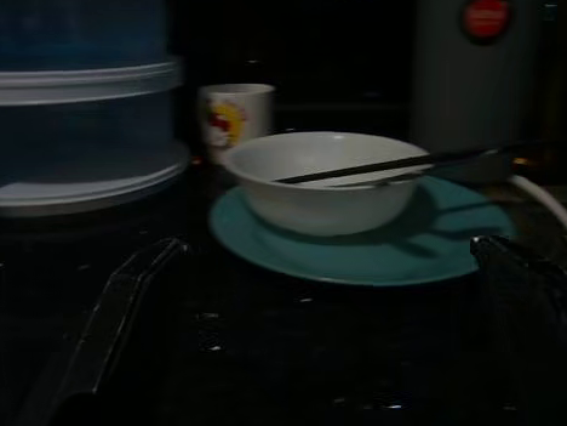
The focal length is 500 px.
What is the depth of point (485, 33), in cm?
44.3
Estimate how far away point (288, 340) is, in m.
0.26
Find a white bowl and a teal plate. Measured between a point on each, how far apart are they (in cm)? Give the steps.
White bowl: pixel (315, 208), depth: about 32.4 cm
Teal plate: pixel (423, 246), depth: about 34.5 cm
Gap across the image: about 8.1 cm
Depth gap = 34.5 - 32.4 = 2.1 cm
Straight-line distance = sqrt(gap across the image^2 + depth gap^2) = sqrt(8.1^2 + 2.1^2) = 8.4 cm
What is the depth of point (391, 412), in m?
0.21
